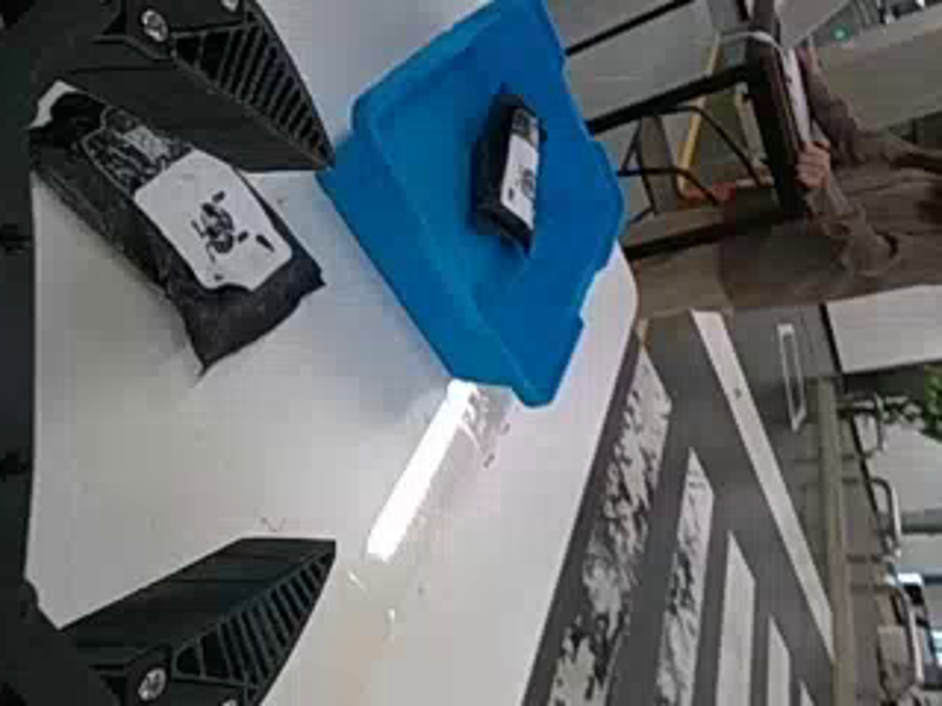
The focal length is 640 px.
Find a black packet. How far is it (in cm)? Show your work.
Pixel: (513, 136)
Endpoints: (500, 234), (514, 96)
Size in pixels = sqrt((514 - 500)^2 + (234 - 96)^2) = 139 px
Real size ≈ 12.9 cm
Distance from the camera = focal length * real size / size in pixels = 640 * 12.9 / 139 = 59.4 cm
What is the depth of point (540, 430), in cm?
58.9
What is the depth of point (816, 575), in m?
6.053
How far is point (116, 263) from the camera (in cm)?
28.4
